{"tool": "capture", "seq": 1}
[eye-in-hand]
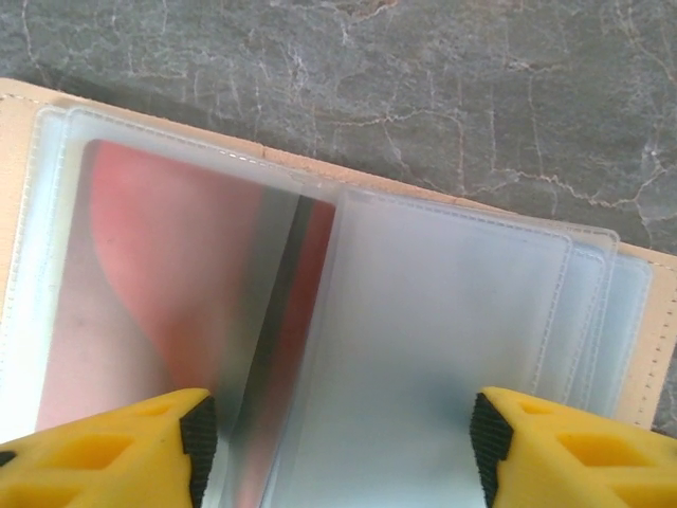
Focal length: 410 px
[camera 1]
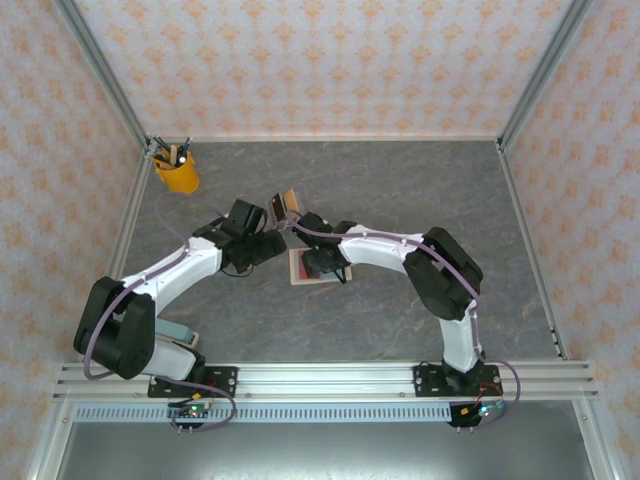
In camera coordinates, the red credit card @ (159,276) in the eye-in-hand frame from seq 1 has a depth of 9.1 centimeters.
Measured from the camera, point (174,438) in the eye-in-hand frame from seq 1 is 7.3 centimeters away.
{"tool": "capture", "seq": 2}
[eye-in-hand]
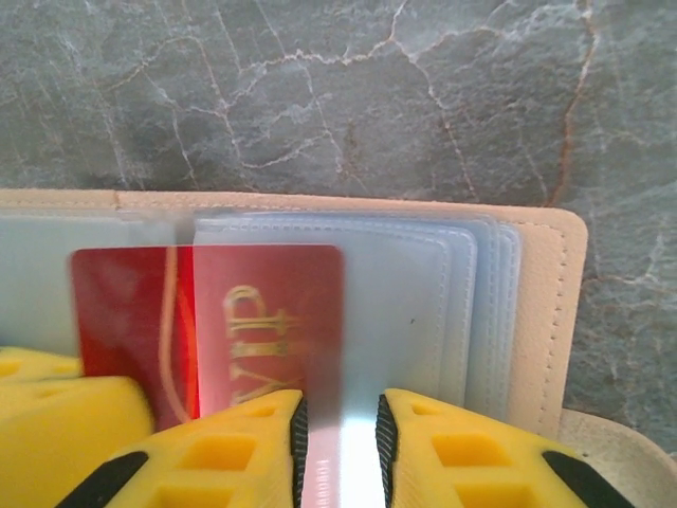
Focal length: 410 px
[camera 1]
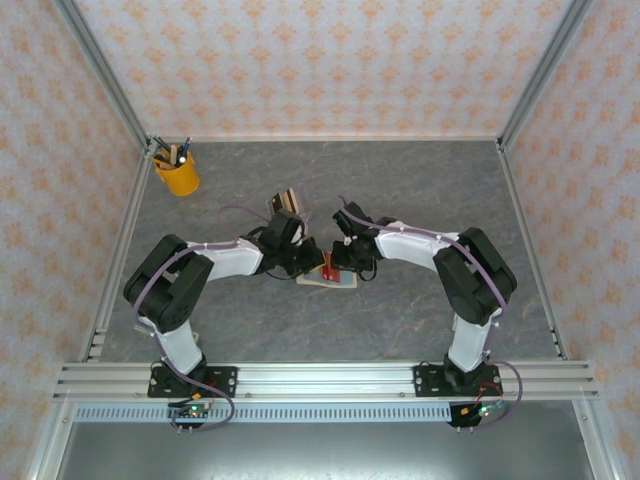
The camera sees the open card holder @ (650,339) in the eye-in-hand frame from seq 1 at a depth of 9.5 centimeters.
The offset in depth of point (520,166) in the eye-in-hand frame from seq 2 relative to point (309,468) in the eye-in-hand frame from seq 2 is -2.3 centimeters.
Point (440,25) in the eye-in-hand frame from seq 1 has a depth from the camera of 9.0 centimeters.
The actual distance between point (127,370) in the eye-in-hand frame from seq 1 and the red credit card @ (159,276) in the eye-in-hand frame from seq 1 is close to 2.3 centimeters.
